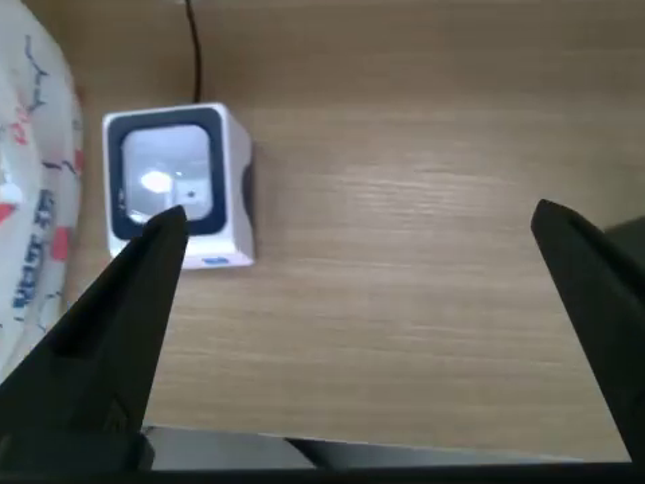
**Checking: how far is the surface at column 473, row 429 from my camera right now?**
About 29.6 centimeters

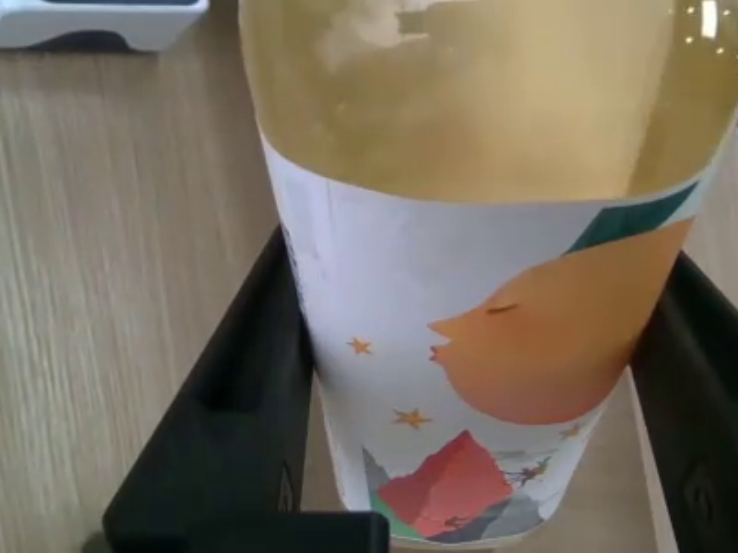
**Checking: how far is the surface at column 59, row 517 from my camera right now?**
About 31.6 centimeters

